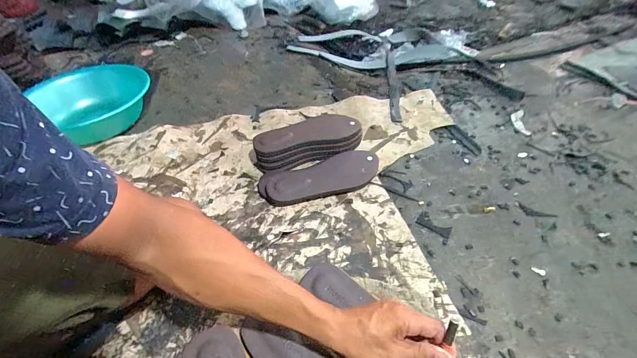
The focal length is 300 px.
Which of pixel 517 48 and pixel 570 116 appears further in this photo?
pixel 517 48

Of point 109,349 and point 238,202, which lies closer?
point 109,349

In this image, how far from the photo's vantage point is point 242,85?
96.4cm

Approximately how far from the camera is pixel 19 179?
206 millimetres

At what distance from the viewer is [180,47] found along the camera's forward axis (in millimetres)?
1179

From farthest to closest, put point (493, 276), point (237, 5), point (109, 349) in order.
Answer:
point (237, 5) → point (493, 276) → point (109, 349)

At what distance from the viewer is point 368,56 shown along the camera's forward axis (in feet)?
3.65

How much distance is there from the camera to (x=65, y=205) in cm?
23.0

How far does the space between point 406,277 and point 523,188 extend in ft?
1.15

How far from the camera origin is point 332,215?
621 millimetres

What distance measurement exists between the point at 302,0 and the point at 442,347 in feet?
5.07

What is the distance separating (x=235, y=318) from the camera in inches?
16.30

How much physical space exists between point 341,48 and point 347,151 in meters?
0.62

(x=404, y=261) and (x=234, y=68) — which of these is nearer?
(x=404, y=261)

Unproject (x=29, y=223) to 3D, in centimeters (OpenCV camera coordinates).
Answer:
(-20.8, 3.2, 21.9)

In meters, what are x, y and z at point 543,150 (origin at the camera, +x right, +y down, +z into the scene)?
(0.547, -0.068, 0.738)

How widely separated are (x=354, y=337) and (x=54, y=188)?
30.1 centimetres

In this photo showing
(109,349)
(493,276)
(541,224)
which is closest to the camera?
(109,349)

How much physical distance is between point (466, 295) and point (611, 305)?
9.19 inches

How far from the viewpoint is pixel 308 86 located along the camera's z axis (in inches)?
37.05

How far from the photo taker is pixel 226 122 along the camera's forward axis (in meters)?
0.83

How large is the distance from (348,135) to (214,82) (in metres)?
0.53

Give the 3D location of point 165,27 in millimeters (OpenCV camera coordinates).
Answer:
(-636, -632, 1266)
